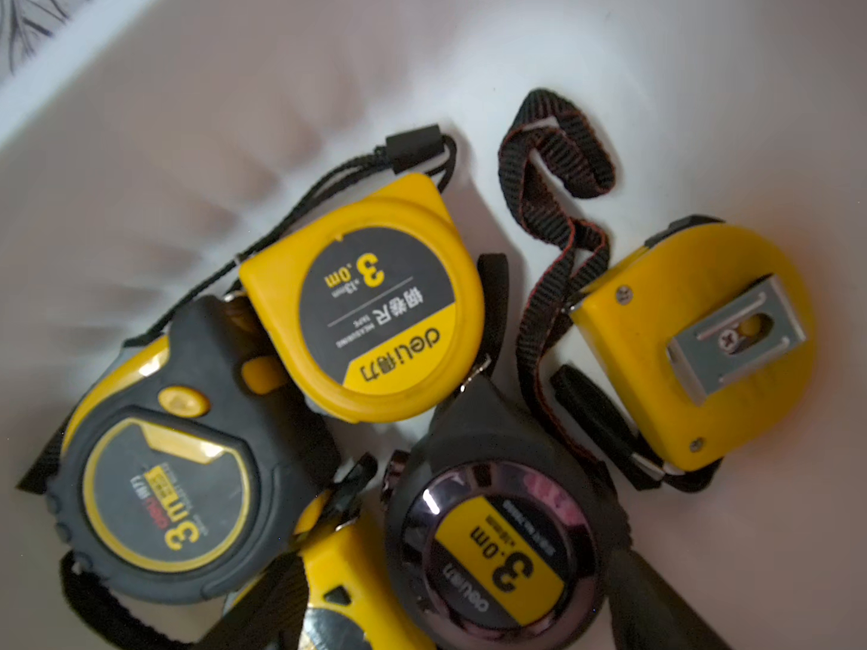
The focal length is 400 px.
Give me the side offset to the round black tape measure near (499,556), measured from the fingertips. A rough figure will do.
1cm to the right, approximately.
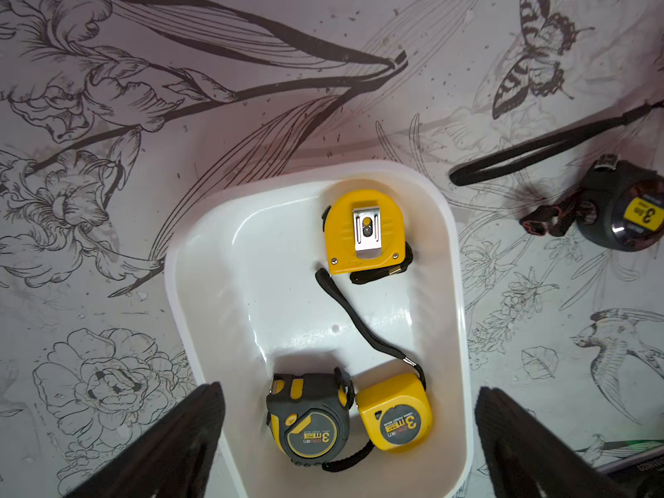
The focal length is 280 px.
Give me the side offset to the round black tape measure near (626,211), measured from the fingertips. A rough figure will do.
20cm to the right, approximately.
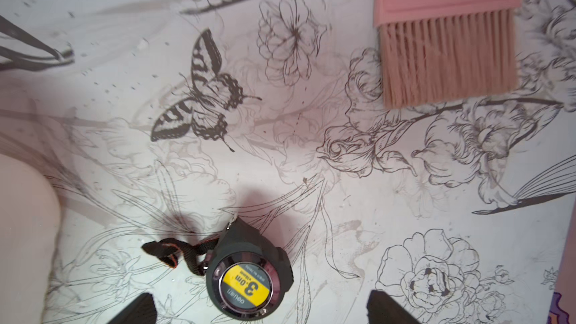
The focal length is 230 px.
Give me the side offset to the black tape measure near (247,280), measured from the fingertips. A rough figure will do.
1cm to the left, approximately.
